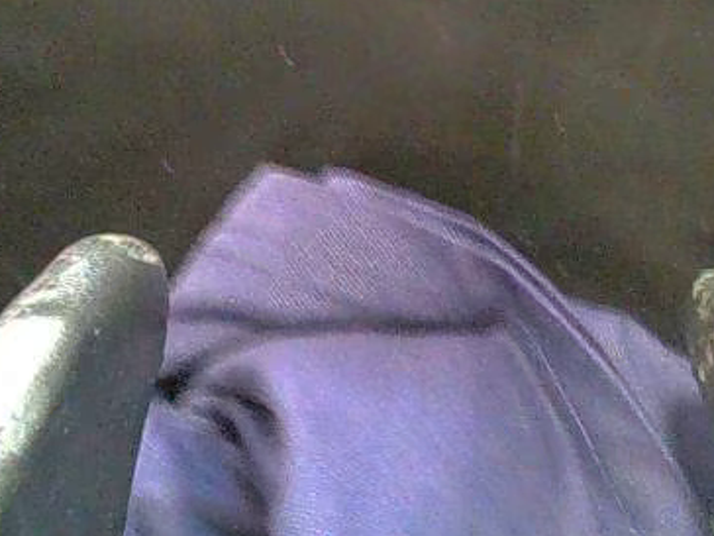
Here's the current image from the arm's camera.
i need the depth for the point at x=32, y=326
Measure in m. Depth: 0.073 m.
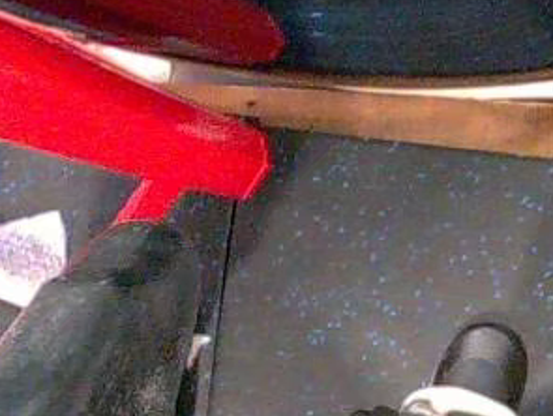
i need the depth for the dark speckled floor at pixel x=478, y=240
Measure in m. Depth: 0.620 m.
